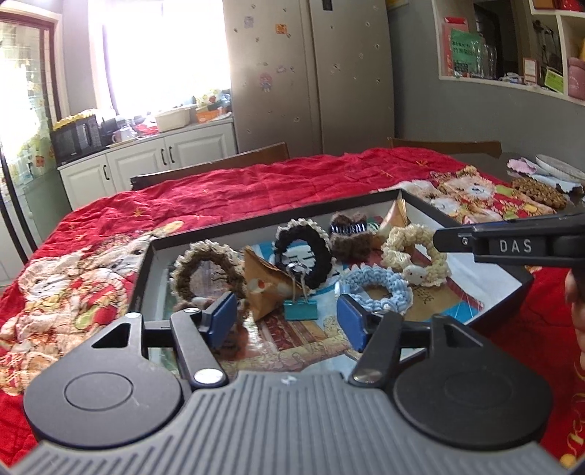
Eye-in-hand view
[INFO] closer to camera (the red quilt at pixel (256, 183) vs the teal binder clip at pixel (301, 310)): the teal binder clip
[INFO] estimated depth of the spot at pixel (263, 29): 107.5 centimeters
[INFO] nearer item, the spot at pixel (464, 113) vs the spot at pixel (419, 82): the spot at pixel (464, 113)
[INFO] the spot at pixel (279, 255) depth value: 26.4 centimeters
